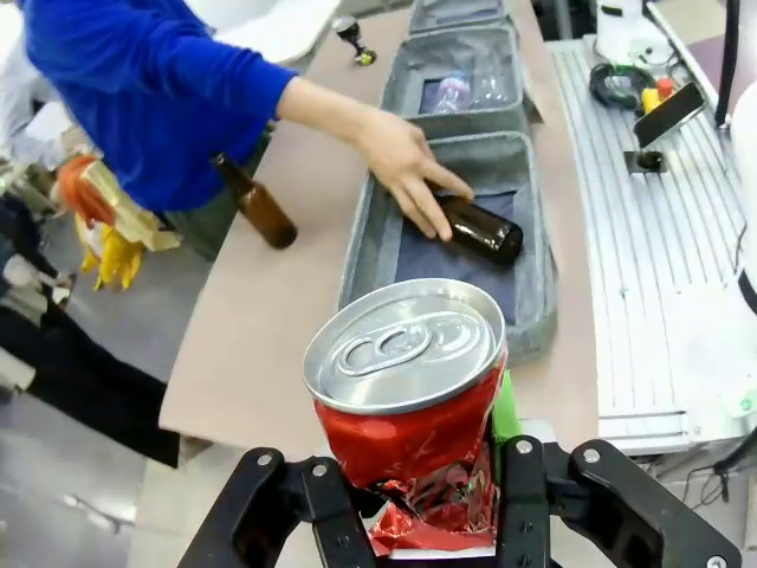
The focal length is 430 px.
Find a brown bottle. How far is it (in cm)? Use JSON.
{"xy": [256, 204], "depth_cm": 59.7}
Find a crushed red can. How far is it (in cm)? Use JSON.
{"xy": [406, 366], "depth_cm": 10.3}
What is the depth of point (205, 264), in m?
2.157
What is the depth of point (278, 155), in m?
0.841
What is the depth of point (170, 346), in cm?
193.0
